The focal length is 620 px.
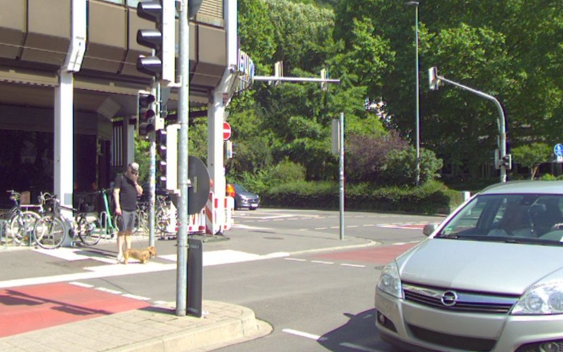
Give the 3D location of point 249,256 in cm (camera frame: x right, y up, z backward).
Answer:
(-69, -160, -1296)

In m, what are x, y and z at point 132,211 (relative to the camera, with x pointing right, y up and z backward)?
(-2.85, -0.67, -11.64)

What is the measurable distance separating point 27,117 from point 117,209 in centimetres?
531

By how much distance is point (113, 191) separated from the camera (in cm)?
1161

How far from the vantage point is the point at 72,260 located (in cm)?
1114

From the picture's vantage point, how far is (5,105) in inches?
573

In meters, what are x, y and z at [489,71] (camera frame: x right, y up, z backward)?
(21.83, 10.87, -71.57)

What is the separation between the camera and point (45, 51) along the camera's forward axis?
485 inches

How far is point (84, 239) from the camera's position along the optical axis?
516 inches

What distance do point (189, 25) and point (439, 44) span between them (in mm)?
69759

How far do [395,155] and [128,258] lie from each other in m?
25.2

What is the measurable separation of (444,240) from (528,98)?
71.5 meters

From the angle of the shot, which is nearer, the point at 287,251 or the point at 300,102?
the point at 287,251

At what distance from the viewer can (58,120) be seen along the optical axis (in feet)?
42.6

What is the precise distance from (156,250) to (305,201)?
2529cm

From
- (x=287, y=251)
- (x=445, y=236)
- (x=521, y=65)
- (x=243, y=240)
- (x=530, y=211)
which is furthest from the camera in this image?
(x=521, y=65)

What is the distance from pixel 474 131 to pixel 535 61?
19502mm

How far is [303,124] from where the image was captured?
48193 mm

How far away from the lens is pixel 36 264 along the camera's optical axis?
10.5 m

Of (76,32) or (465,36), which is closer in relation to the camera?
(76,32)

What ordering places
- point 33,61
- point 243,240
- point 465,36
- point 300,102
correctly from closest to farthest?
point 33,61 < point 243,240 < point 300,102 < point 465,36

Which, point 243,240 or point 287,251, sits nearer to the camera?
point 287,251

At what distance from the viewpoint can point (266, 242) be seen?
15209 millimetres
